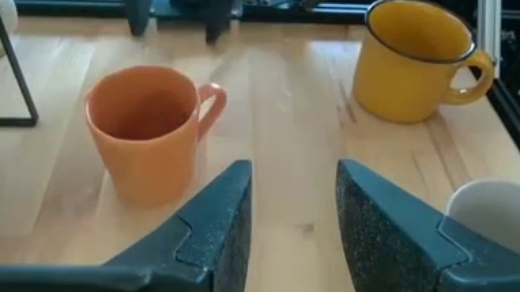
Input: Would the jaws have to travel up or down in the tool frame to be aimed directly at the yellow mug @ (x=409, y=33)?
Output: down
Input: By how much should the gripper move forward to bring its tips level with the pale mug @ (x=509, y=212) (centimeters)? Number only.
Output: 17.9
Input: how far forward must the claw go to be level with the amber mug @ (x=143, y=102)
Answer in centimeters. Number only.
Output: 26.2
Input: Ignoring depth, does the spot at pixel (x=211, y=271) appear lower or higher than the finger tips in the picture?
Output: lower
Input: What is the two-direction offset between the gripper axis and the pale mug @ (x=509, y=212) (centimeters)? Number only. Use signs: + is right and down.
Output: +18.0, +13.3
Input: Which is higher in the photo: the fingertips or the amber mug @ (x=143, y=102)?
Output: the amber mug @ (x=143, y=102)
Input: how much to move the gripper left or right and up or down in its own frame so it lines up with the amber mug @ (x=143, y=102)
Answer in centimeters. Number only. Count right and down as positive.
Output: -10.5, +7.8
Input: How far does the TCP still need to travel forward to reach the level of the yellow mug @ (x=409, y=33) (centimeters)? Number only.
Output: 39.2
